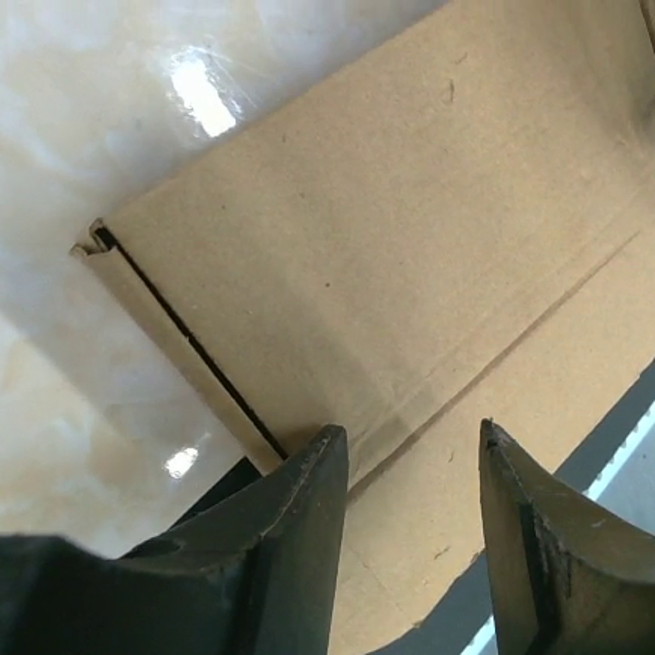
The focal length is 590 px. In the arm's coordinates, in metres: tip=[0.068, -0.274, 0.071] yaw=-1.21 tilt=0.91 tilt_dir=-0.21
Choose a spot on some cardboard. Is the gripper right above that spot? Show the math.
Cardboard: pixel (461, 237)
Spot straight below the gripper: (389, 430)
Error right in the picture ≈ 0.021 m
Error up in the picture ≈ 0.051 m
Picture right, in the arm's axes = (cos(yaw), sin(yaw)) = (cos(-1.21), sin(-1.21)) = (0.353, -0.936)
Picture up, in the arm's axes = (-sin(yaw), cos(yaw)) = (0.936, 0.353)
Move = error right × picture right + error up × picture up = 0.021 × (0.353, -0.936) + 0.051 × (0.936, 0.353) = (0.055, -0.002) m
New position = tip + move = (0.068, -0.274) + (0.055, -0.002) = (0.123, -0.276) m
Distance to move = √(0.055² + (-0.002)²) = 0.055 m
Lined up (within 0.02 m)? 0.055 ≥ 0.02, so no
